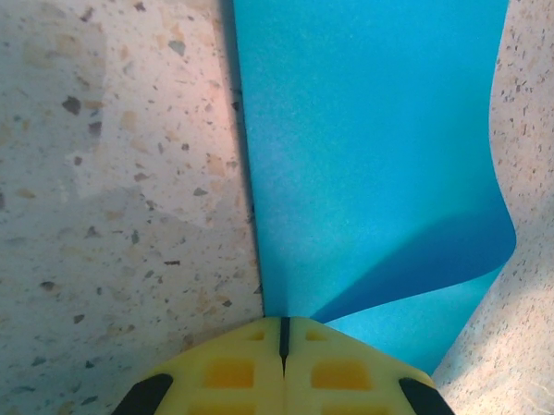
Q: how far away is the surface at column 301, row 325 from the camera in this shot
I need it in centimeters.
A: Approximately 8.4 centimeters.
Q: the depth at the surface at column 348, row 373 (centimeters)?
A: Maybe 7.0 centimeters.
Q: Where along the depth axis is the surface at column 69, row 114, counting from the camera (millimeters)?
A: I'd say 56 millimeters.
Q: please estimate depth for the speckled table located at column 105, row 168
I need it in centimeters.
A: Its depth is about 6.1 centimeters.
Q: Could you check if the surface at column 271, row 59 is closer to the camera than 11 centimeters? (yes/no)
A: Yes.
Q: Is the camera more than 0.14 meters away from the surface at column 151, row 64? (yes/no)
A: No.
